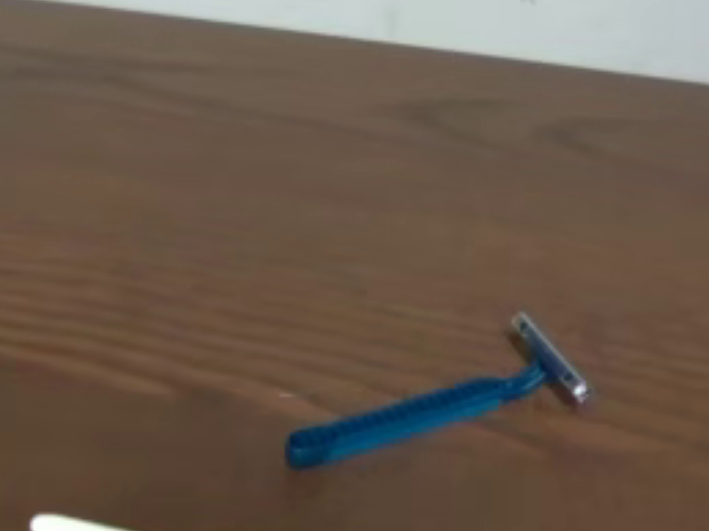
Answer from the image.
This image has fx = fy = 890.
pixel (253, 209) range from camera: 0.44 metres
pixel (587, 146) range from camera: 0.51 metres
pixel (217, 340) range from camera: 0.36 metres
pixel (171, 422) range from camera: 0.32 metres
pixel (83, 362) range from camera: 0.35 metres
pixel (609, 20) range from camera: 0.58 metres
